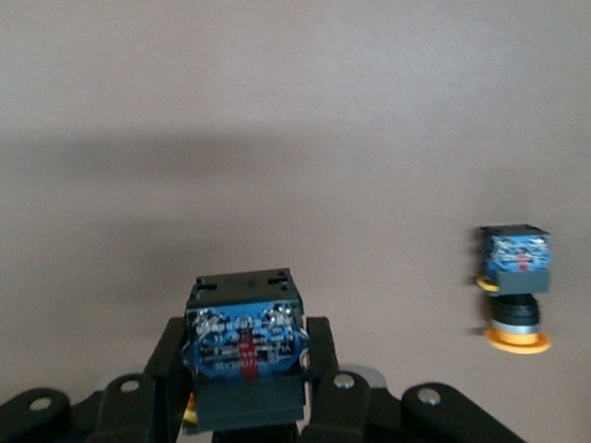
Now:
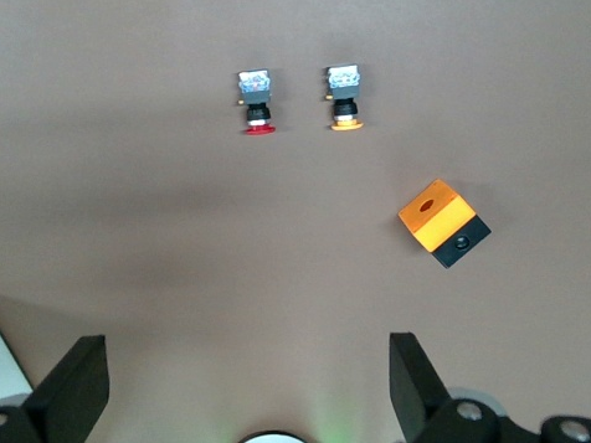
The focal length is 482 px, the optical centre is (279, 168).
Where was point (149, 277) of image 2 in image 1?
out of view
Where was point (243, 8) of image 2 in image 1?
[340, 113]
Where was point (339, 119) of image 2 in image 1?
[505, 329]
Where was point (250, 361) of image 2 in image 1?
out of view
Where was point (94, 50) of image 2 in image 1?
[69, 167]
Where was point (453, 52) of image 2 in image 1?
out of view
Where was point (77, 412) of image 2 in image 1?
on the gripper
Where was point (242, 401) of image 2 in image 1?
out of view
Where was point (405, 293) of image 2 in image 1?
out of view
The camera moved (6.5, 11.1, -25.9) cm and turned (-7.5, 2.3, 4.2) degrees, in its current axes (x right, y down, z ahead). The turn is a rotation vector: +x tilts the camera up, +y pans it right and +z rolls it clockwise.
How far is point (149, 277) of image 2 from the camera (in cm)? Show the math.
Same point in image 1: out of view, so can't triangulate
Estimated depth ~ 65.5 cm
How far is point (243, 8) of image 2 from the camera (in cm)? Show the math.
Same point in image 1: (340, 113)
Lens distortion: small
With the camera's turn undone = (340, 113) rotated by (7.5, -2.3, -4.2) degrees = (315, 44)
Shift in x = 315 - 243 = 72 px
Pixels from centre = 315 - 279 = 36 px
Depth = (focal length * move right - pixels from centre * move ahead) / shift = (482 * 6.5 - 36 * (-25.9)) / 72 = (3133 - (-932.4)) / 72 = 4065.4 / 72 = 56.5 cm
